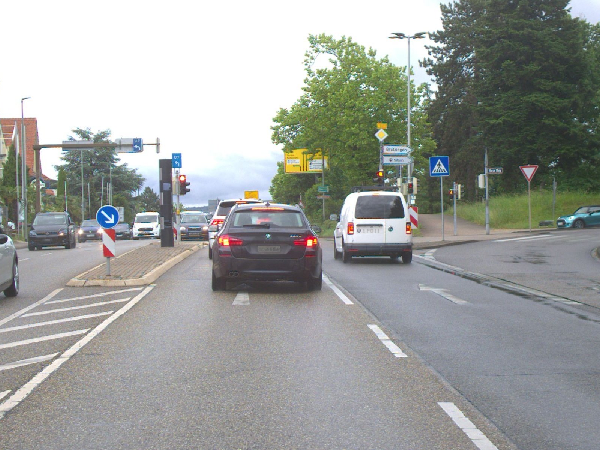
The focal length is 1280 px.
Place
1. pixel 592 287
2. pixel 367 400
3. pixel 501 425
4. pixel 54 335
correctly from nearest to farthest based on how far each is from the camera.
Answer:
pixel 501 425, pixel 367 400, pixel 54 335, pixel 592 287

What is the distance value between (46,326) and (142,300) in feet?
13.6

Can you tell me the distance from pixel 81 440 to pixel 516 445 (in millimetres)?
2778

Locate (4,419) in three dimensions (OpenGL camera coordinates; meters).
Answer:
(-2.06, -1.34, -8.92)

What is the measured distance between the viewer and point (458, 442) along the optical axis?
324 inches

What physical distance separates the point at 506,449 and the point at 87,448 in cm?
260

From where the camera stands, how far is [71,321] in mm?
16496

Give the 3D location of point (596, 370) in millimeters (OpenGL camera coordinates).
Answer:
(2679, -1308, -11691)

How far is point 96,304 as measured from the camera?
1933cm

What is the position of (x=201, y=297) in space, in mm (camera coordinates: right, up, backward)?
(-1541, -1136, -20110)

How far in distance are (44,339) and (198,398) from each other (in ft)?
16.1

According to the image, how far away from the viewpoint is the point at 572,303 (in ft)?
62.7

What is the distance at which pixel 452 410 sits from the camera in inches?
368

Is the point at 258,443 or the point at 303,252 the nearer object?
the point at 258,443

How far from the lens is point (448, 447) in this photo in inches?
317

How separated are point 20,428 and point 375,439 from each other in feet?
7.85

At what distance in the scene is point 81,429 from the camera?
28.3 ft

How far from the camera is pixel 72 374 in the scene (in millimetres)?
11385

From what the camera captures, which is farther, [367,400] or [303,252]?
[303,252]

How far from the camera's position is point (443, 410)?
368 inches

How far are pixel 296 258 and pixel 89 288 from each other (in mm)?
4517

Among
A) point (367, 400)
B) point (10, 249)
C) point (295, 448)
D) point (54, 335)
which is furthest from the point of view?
point (10, 249)

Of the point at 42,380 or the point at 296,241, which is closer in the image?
the point at 42,380
